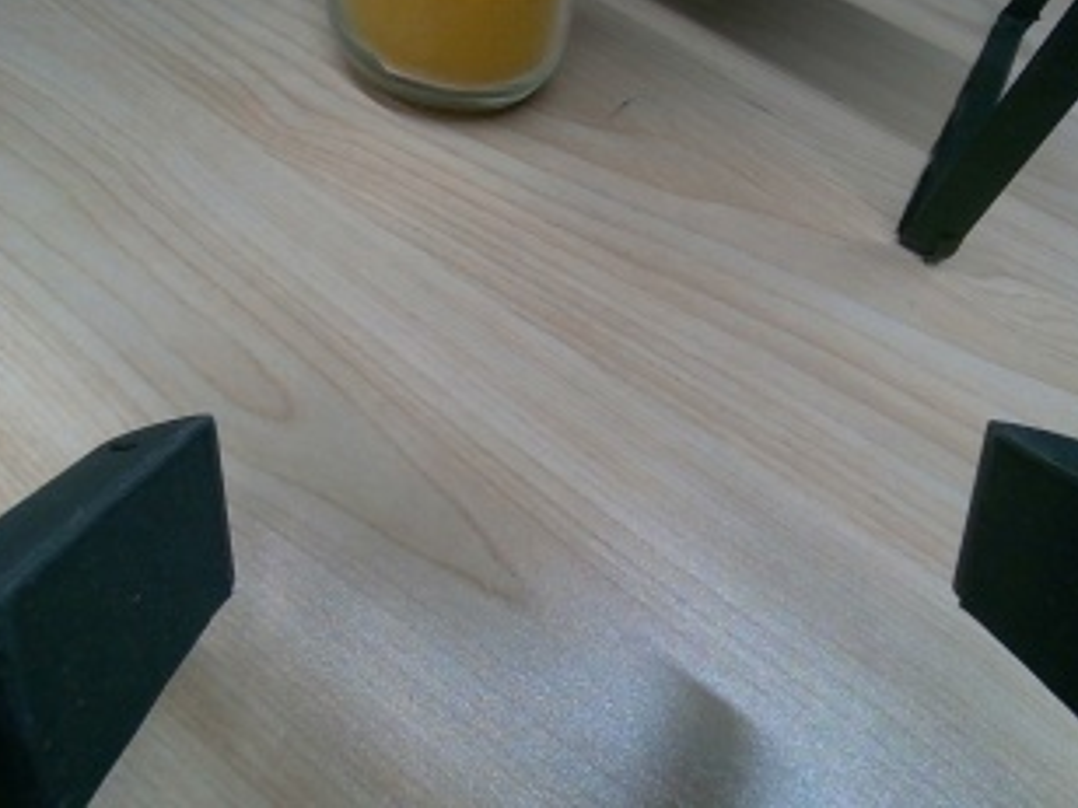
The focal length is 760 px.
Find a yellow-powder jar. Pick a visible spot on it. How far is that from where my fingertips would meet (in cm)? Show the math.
Where the fingertips would meet: at (584, 432), depth ~ 11.2 cm
Yellow-powder jar: at (453, 26), depth ~ 10.3 cm
Forward = object depth - fingertip depth = 10.3 - 11.2 = -0.9 cm
Right of the fingertips ~ -1.8 cm
Down from the fingertips ~ -5.6 cm
Straight-line distance = sqrt(forward**2 + right**2 + down**2) = sqrt((-0.9)**2 + (-1.8)**2 + (-5.6)**2) = 6.0 cm
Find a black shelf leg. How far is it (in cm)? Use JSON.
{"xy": [988, 134], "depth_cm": 10.6}
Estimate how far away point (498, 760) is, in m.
0.064
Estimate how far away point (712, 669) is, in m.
0.072
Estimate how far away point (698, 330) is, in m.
0.100
